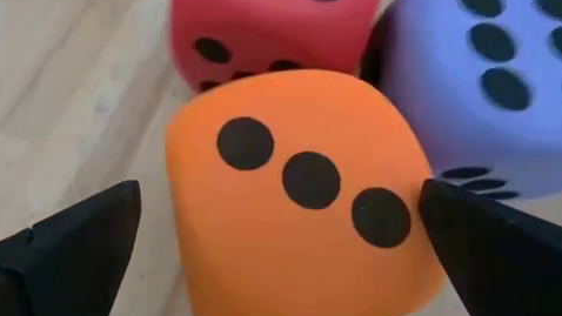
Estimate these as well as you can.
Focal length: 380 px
Question: If the aim is to nudge the orange die @ column 300, row 168 so it ends up further from the purple die @ column 490, row 59, should the gripper contact the orange die @ column 300, row 168 on its left or right side from the camera's perspective?
Answer: Right.

Question: If this photo were rotated 90 degrees counterclockwise, would the orange die @ column 300, row 168 be above or below the purple die @ column 490, row 59?
Answer: Below.

